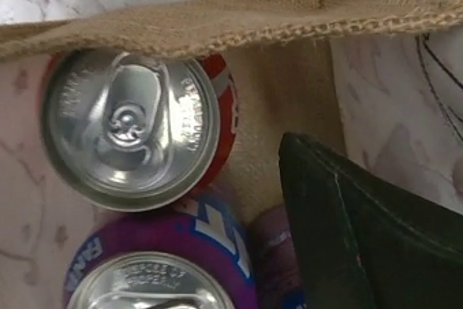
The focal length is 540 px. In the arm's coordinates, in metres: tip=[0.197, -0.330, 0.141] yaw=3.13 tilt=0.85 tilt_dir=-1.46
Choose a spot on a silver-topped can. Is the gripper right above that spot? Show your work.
Silver-topped can: at (138, 127)
Going straight down, the gripper lands at: (134, 142)
Gap right in the image ≈ 0.001 m
Gap up in the image ≈ 0.004 m
Image right, in the arm's axes = (cos(yaw), sin(yaw)) = (cos(3.13), sin(3.13)) = (-1.000, 0.012)
Image up, in the arm's axes = (-sin(yaw), cos(yaw)) = (-0.012, -1.000)
Move = gap right * image right + gap up * image up = 0.001 * (-1.000, 0.012) + 0.004 * (-0.012, -1.000) = (-0.001, -0.004) m
Target = tip + move = (0.197, -0.330) + (-0.001, -0.004) = (0.196, -0.334) m
Length of the move = sqrt((-0.001)^2 + (-0.004)^2) = 0.004 m
Lined up (within 0.02 m)? 0.004 < 0.02, so yes
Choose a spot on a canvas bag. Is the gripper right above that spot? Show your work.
Canvas bag: at (323, 62)
Going straight down, the gripper lands at: (134, 142)
Gap right in the image ≈ 0.072 m
Gap up in the image ≈ 0.023 m
Image right, in the arm's axes = (cos(yaw), sin(yaw)) = (cos(3.13), sin(3.13)) = (-1.000, 0.012)
Image up, in the arm's axes = (-sin(yaw), cos(yaw)) = (-0.012, -1.000)
Move = gap right * image right + gap up * image up = 0.072 * (-1.000, 0.012) + 0.023 * (-0.012, -1.000) = (-0.072, -0.022) m
Target = tip + move = (0.197, -0.330) + (-0.072, -0.022) = (0.125, -0.352) m
Length of the move = sqrt((-0.072)^2 + (-0.022)^2) = 0.075 m
Lined up (within 0.02 m)? 0.075 >= 0.02, so no
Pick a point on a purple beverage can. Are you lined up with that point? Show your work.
Purple beverage can: at (159, 285)
Going straight down, the gripper lands at: (134, 142)
Gap right in the image ≈ 0.007 m
Gap up in the image ≈ -0.044 m
Image right, in the arm's axes = (cos(yaw), sin(yaw)) = (cos(3.13), sin(3.13)) = (-1.000, 0.012)
Image up, in the arm's axes = (-sin(yaw), cos(yaw)) = (-0.012, -1.000)
Move = gap right * image right + gap up * image up = 0.007 * (-1.000, 0.012) + (-0.044) * (-0.012, -1.000) = (-0.006, 0.044) m
Target = tip + move = (0.197, -0.330) + (-0.006, 0.044) = (0.191, -0.286) m
Length of the move = sqrt((-0.006)^2 + 0.044^2) = 0.044 m
Lined up (within 0.02 m)? 0.044 >= 0.02, so no
